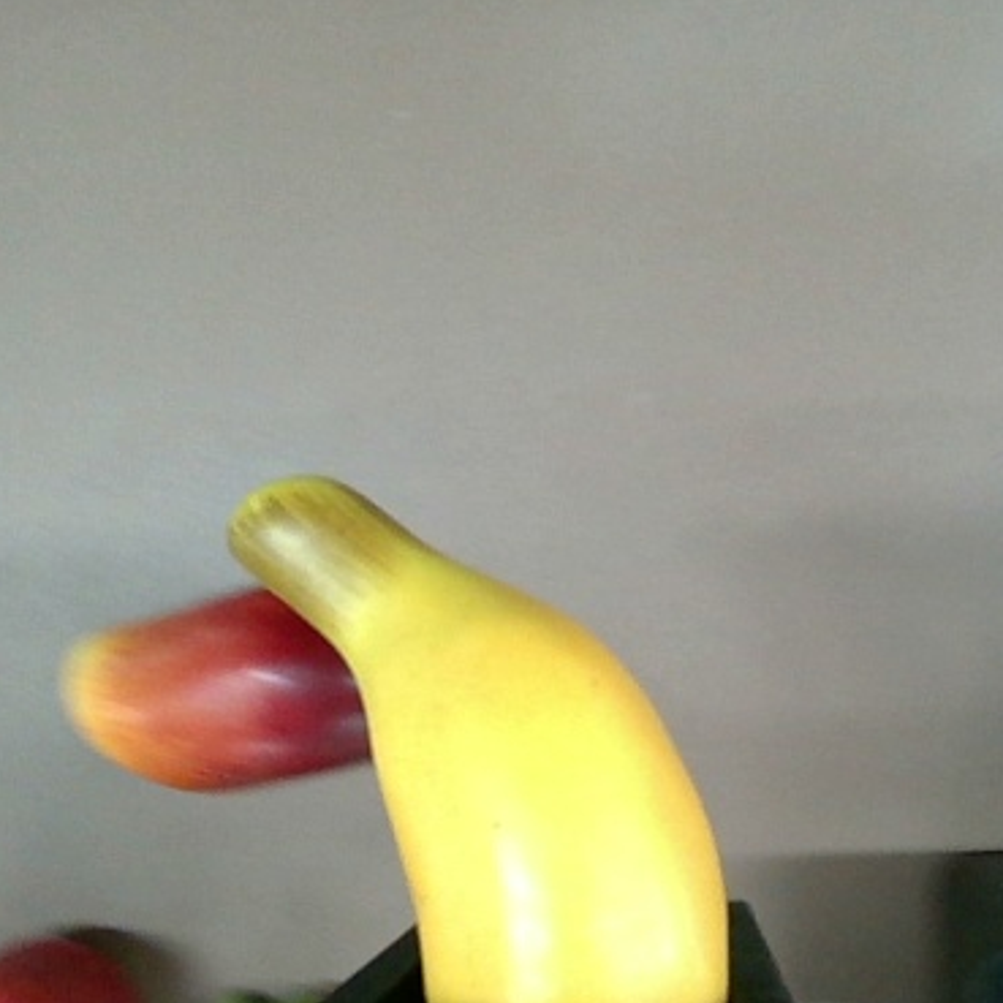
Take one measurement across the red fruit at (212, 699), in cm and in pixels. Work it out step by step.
Physical size ≈ 5.8 cm
Edges: (192, 609), (232, 787)
Size in pixels = sqrt((232 - 192)^2 + (787 - 609)^2) = 182 px
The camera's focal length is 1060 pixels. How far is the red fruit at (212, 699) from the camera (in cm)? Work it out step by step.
Distance from the camera = focal length * physical size / size in pixels = 1060 * 5.8 / 182 = 33.8 cm
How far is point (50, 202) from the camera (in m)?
0.372
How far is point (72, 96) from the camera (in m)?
0.369
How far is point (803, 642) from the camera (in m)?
0.364
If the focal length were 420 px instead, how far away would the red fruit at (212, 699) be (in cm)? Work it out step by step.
Distance from the camera = focal length * physical size / size in pixels = 420 * 5.8 / 182 = 13.4 cm
